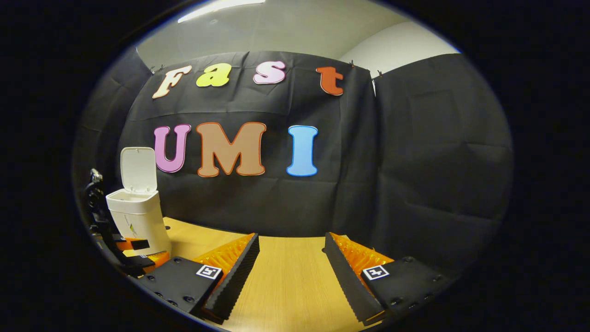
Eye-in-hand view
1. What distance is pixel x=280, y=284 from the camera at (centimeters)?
Pixel x=280, y=284 lies at roughly 34.7 cm from the camera.
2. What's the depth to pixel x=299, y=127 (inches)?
Pixel x=299, y=127 lies at roughly 27.7 in from the camera.
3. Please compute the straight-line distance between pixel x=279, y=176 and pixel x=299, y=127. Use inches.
The actual distance between pixel x=279, y=176 and pixel x=299, y=127 is close to 11.4 in.
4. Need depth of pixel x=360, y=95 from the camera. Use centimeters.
From the viewpoint of this photo, pixel x=360, y=95 is 73.6 cm away.
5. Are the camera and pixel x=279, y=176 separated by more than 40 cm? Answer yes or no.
Yes
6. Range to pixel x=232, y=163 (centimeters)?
Looking through the camera, pixel x=232, y=163 is about 66.8 cm away.
